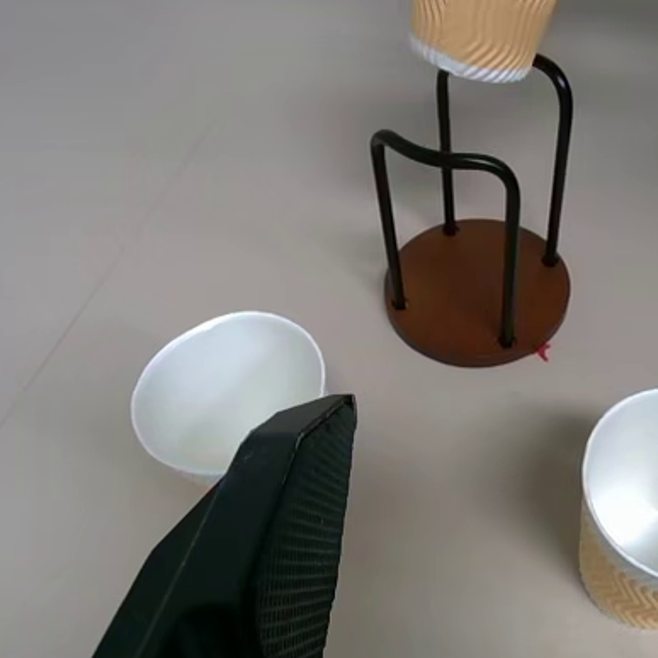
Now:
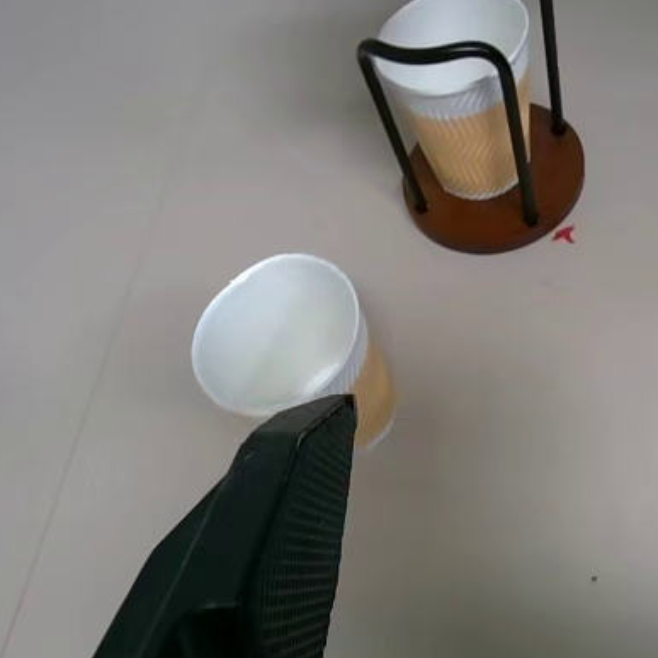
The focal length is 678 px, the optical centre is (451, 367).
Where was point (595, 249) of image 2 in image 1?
[564, 379]
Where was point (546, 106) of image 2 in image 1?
[542, 236]
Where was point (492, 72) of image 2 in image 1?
[500, 190]
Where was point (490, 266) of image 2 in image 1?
[458, 377]
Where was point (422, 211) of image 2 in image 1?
[399, 308]
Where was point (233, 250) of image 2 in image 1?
[199, 304]
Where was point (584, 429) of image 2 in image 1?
[524, 560]
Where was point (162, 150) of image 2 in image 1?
[150, 191]
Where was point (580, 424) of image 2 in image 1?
[521, 554]
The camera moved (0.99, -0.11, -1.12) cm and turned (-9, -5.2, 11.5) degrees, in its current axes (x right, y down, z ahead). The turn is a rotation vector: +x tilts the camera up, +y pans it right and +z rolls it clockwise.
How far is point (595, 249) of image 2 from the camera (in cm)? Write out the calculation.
Match in image 1: (564, 379)
Lens distortion: small
With the camera's turn undone = (564, 379) rotated by (9, 5.2, -11.5) degrees = (619, 242)
Disparity in x = 619 - 595 = 24 px
Pixels from centre = 619 - 451 = 168 px
Depth = (focal length × move right - pixels from centre × move ahead) / disparity = (678 × 0.99 - 168 × (-1.12)) / 24 = (671.22 - (-188.16)) / 24 = 859.38 / 24 = 35.8 cm
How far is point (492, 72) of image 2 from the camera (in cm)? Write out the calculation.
Match in image 1: (500, 190)
Lens distortion: small
With the camera's turn undone = (500, 190) rotated by (9, 5.2, -11.5) degrees = (517, 56)
Disparity in x = 517 - 492 = 25 px
Pixels from centre = 517 - 451 = 66 px
Depth = (focal length × move right - pixels from centre × move ahead) / disparity = (678 × 0.99 - 66 × (-1.12)) / 25 = (671.22 - (-73.92)) / 25 = 745.14 / 25 = 29.8 cm
